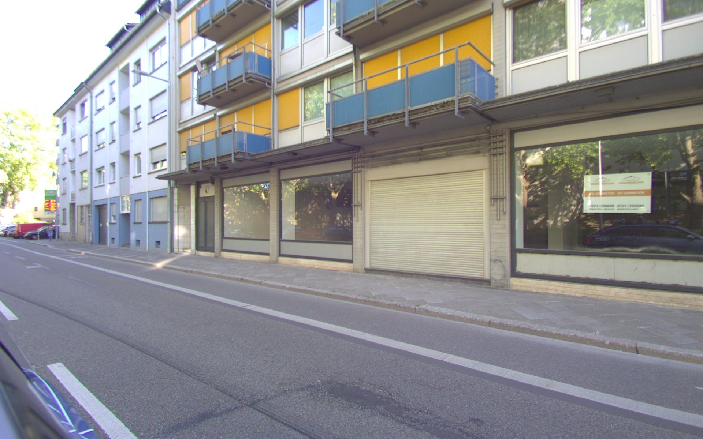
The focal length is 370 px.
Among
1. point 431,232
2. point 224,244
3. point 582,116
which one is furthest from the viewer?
point 224,244

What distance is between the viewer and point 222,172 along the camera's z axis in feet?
50.5

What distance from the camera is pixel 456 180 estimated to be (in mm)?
8700

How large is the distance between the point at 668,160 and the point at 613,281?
16.1ft

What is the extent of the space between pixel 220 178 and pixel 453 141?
10.7 m

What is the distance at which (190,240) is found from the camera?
18873 mm

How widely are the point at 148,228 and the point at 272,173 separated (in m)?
11.9

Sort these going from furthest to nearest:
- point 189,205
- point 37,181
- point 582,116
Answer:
point 37,181 > point 189,205 > point 582,116

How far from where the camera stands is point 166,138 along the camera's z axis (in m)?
19.3

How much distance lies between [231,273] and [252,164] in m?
4.08

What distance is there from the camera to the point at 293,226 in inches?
534

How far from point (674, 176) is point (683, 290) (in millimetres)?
9097

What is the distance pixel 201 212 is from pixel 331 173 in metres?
8.59

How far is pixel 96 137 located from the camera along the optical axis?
2861 cm

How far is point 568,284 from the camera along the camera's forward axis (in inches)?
279

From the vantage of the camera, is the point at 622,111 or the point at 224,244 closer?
the point at 622,111

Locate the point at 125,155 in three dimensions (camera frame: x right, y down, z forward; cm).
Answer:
(-1497, -414, 2479)

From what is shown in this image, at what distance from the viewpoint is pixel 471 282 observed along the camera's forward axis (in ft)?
27.5

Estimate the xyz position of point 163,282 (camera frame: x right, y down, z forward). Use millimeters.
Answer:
(-5115, 1763, 10229)

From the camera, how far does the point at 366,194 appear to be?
34.3ft

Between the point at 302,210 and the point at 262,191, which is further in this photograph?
the point at 302,210

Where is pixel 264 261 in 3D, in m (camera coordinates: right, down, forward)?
(-3.02, 1.56, 13.61)

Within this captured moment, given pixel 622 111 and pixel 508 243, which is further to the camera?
pixel 508 243
